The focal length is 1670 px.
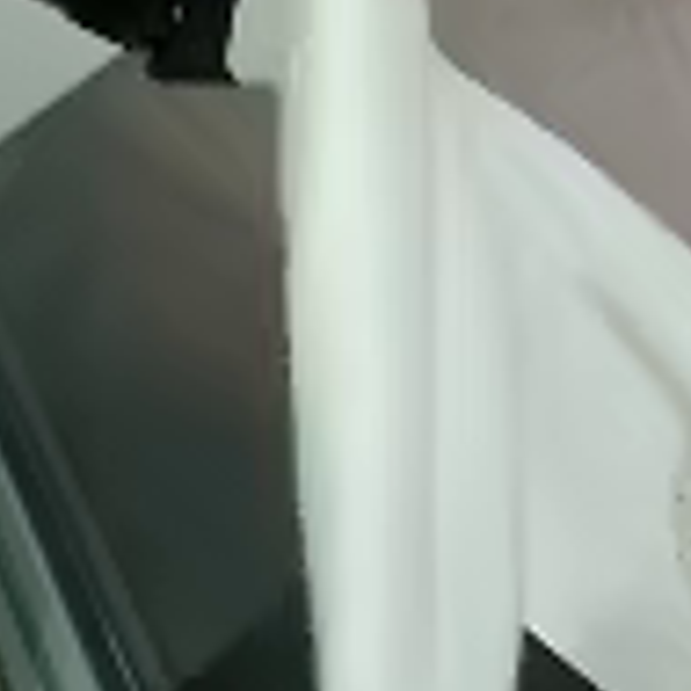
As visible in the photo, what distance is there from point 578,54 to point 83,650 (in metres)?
0.375

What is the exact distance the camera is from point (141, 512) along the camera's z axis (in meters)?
0.752

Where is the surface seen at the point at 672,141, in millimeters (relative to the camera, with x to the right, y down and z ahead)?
(146, -91, 744)

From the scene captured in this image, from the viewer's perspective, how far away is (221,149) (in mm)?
941

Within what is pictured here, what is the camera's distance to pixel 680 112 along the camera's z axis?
2.482ft

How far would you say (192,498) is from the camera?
0.743 m

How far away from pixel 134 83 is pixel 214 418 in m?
0.346

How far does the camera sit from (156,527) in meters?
0.741

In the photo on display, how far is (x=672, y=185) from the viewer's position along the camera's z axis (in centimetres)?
72.2

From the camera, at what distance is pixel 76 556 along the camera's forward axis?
2.474 ft

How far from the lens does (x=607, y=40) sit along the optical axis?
82.4 centimetres

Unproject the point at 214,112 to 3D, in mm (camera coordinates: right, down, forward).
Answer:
(-76, -134, 972)

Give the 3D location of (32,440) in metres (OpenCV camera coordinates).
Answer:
(-0.156, 0.047, 0.834)

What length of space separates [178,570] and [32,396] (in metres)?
0.189

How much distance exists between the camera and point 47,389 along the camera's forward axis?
2.821 feet
